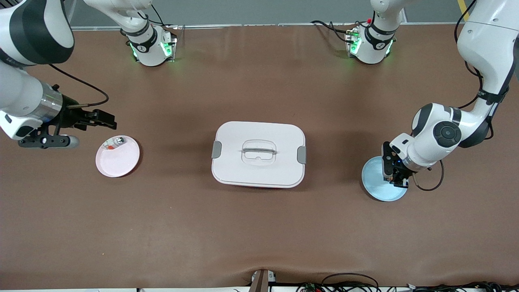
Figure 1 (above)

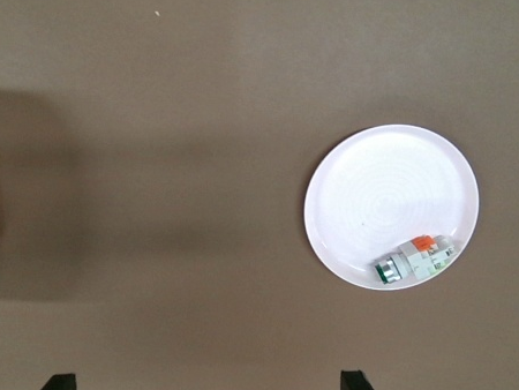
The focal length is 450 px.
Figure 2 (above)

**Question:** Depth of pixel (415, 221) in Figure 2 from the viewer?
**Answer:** I'd say 0.504 m.

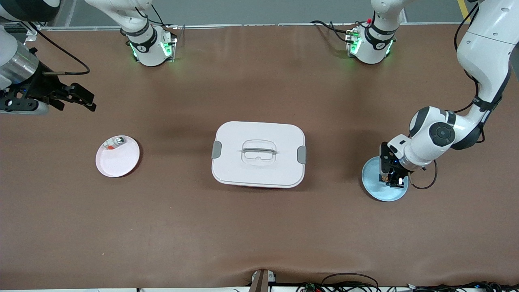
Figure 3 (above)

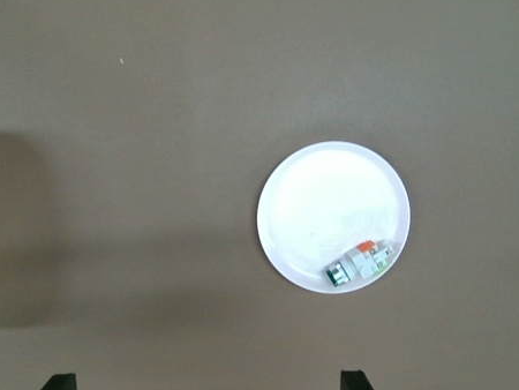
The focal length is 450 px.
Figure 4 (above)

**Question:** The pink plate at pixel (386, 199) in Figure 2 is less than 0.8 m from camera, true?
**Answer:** yes

